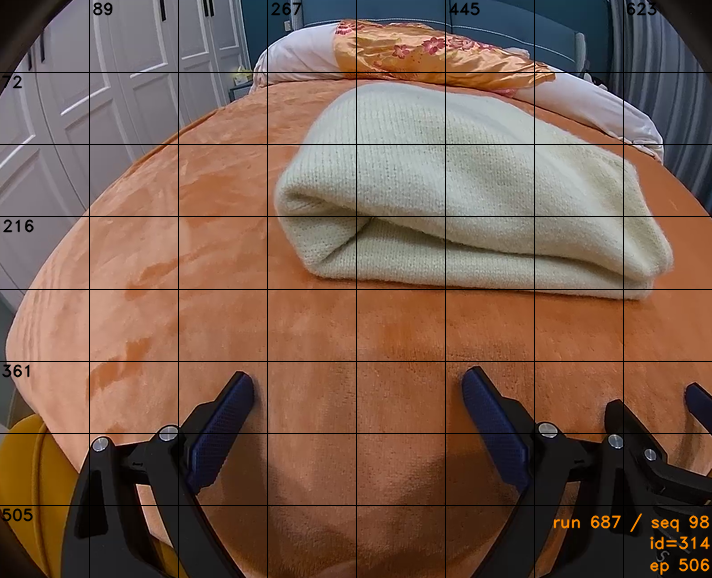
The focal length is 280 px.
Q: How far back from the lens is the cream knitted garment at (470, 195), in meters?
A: 0.111 m
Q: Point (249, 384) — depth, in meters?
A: 0.103 m
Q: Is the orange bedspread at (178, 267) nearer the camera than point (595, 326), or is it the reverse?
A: point (595, 326)
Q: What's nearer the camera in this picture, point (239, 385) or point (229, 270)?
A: point (239, 385)
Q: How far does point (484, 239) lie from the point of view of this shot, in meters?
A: 0.118 m
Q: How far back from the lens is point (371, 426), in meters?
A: 0.096 m
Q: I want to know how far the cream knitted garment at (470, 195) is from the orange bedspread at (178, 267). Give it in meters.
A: 0.178 m
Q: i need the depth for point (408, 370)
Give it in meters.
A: 0.111 m
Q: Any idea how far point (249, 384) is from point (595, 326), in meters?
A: 0.185 m
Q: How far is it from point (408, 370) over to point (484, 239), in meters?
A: 0.069 m
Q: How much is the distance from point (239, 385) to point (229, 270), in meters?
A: 0.081 m
